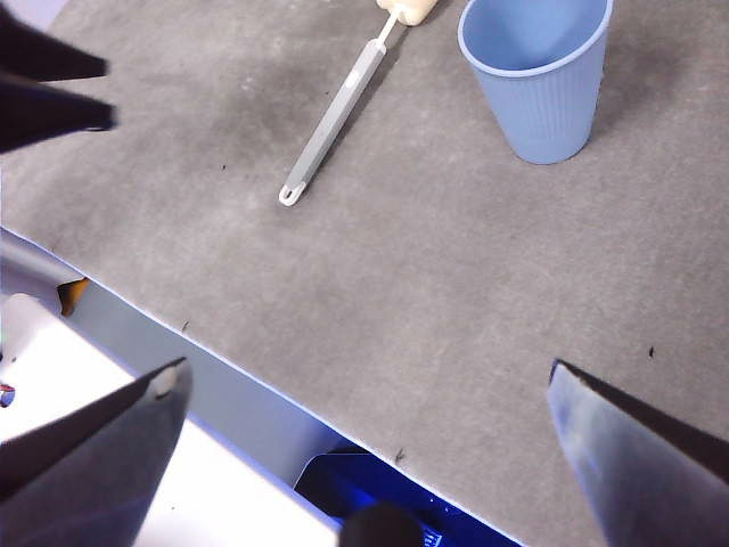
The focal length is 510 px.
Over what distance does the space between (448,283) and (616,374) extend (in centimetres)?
11.9

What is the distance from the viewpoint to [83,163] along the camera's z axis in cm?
58.4

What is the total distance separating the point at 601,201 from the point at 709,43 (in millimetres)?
136

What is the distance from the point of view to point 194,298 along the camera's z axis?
44.2cm

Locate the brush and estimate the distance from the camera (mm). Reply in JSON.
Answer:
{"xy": [336, 120], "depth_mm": 447}

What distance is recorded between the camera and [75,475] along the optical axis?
0.279ft

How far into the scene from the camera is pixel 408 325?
357mm

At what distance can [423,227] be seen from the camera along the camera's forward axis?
382 mm

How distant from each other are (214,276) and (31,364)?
20.1cm

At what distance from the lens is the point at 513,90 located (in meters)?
0.285

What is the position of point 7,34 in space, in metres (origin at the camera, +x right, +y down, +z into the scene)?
(-0.175, -0.114, 0.244)

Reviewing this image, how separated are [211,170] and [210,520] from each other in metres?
0.306

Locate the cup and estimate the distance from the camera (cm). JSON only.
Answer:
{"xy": [541, 80], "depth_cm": 27.3}

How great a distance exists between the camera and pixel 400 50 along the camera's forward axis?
0.460m

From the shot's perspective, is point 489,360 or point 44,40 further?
point 489,360

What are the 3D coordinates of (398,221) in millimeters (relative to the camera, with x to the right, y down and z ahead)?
(19, -39, 393)

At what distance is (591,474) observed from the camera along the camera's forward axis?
11.3cm

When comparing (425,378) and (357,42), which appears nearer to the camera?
(425,378)

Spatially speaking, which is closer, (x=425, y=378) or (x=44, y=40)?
(x=44, y=40)
